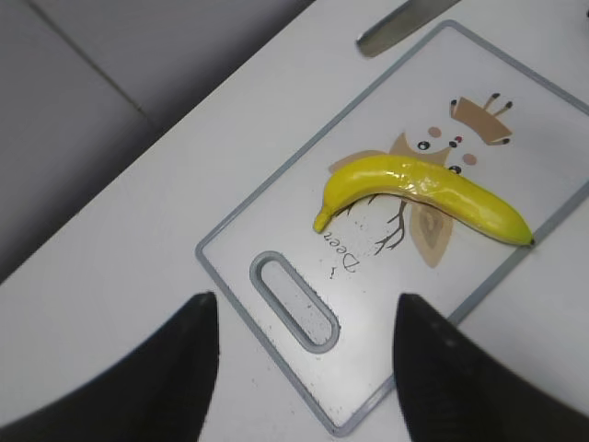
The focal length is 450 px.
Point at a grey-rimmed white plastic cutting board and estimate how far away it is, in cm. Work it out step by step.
Location: (324, 321)
Edge pixels: (265, 346), (541, 78)
Size in pixels = √((541 − 265)² + (346 − 78)²) = 385 px
Real size ≈ 36.2 cm
Distance = focal length × real size / size in pixels = 450 × 36.2 / 385 = 42.3 cm
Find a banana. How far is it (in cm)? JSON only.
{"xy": [406, 177], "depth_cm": 40.2}
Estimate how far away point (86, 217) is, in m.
0.539
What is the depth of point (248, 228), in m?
0.469
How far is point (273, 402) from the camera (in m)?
0.416
